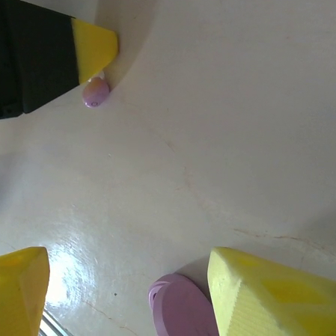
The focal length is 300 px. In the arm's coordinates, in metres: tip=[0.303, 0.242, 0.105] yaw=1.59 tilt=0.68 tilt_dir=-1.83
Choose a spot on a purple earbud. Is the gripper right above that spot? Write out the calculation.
Purple earbud: at (96, 92)
Spot straight below the gripper: (231, 180)
Offset right in the image ≈ -0.093 m
Offset up in the image ≈ 0.044 m
Image right, in the arm's axes = (cos(yaw), sin(yaw)) = (cos(1.59), sin(1.59)) = (-0.019, 1.000)
Image up, in the arm's axes = (-sin(yaw), cos(yaw)) = (-1.000, -0.019)
Move = offset right * image right + offset up * image up = -0.093 * (-0.019, 1.000) + 0.044 * (-1.000, -0.019) = (-0.042, -0.094) m
New position = tip + move = (0.303, 0.242) + (-0.042, -0.094) = (0.261, 0.148) m
Length of the move = sqrt((-0.042)^2 + (-0.094)^2) = 0.103 m
Lined up (within 0.02 m)? 0.103 >= 0.02, so no
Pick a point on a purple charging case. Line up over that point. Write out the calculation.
Purple charging case: at (175, 306)
Spot straight below the gripper: (231, 180)
Offset right in the image ≈ -0.015 m
Offset up in the image ≈ -0.077 m
Image right, in the arm's axes = (cos(yaw), sin(yaw)) = (cos(1.59), sin(1.59)) = (-0.019, 1.000)
Image up, in the arm's axes = (-sin(yaw), cos(yaw)) = (-1.000, -0.019)
Move = offset right * image right + offset up * image up = -0.015 * (-0.019, 1.000) + (-0.077) * (-1.000, -0.019) = (0.077, -0.014) m
New position = tip + move = (0.303, 0.242) + (0.077, -0.014) = (0.380, 0.228) m
Length of the move = sqrt(0.077^2 + (-0.014)^2) = 0.078 m
Lined up to begin with (within 0.02 m)? 0.078 >= 0.02, so no
